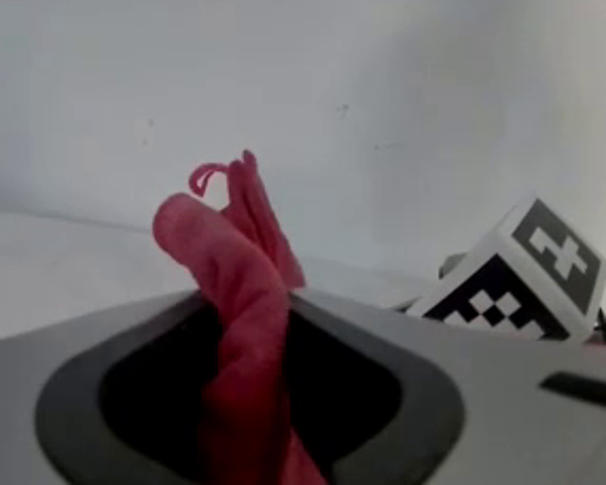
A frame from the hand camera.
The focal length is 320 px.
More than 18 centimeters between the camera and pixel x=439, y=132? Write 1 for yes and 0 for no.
1
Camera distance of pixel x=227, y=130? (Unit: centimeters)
Around 36.6 centimeters.
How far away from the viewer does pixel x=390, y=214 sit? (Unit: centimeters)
Around 44.6 centimeters.
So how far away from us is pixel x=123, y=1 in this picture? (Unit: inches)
Around 10.8 inches.
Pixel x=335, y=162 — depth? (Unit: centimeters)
Around 40.3 centimeters.
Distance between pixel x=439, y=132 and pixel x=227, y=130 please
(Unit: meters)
Around 0.282 meters.
